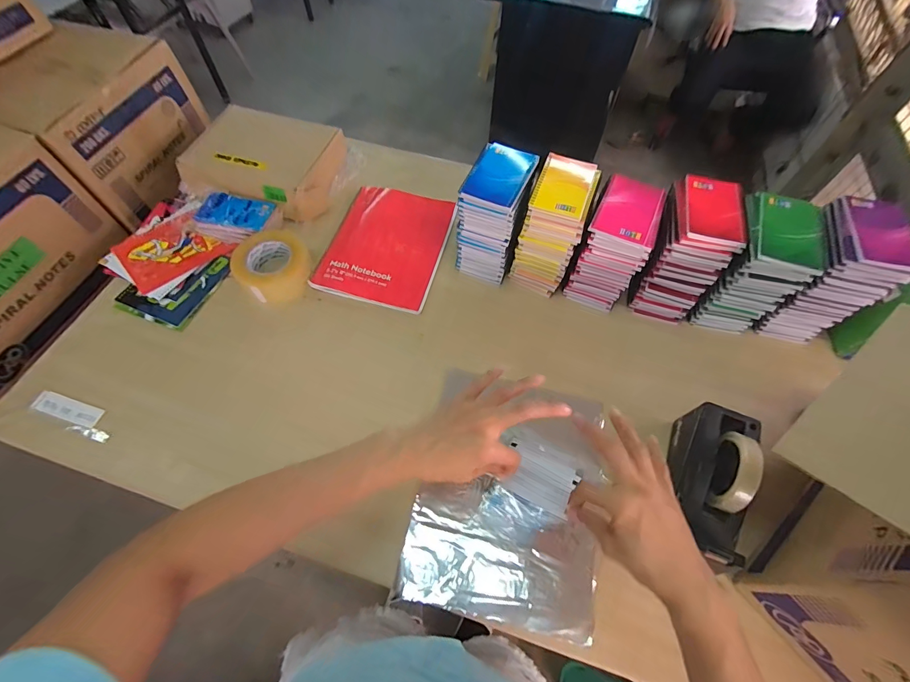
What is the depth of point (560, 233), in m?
0.669
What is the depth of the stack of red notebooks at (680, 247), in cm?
69.3
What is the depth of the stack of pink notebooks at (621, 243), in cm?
69.7
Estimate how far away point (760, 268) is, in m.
0.604
